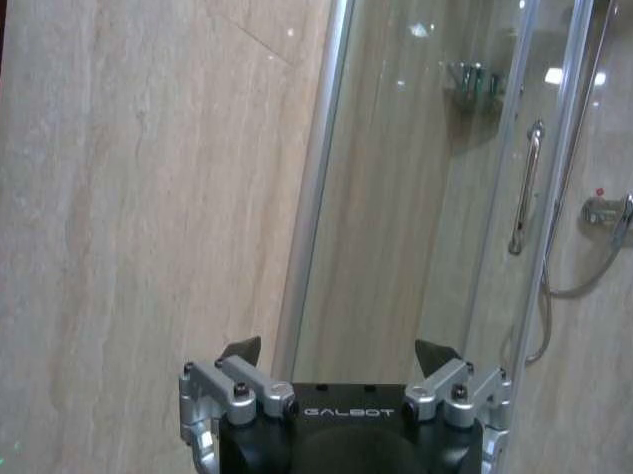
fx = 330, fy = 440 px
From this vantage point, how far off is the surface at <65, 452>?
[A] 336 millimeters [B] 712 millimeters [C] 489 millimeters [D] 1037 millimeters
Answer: [C]
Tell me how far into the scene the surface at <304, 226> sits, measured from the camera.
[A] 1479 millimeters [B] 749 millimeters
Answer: [B]
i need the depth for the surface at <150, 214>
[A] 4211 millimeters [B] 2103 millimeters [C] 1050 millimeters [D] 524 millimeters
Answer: [D]
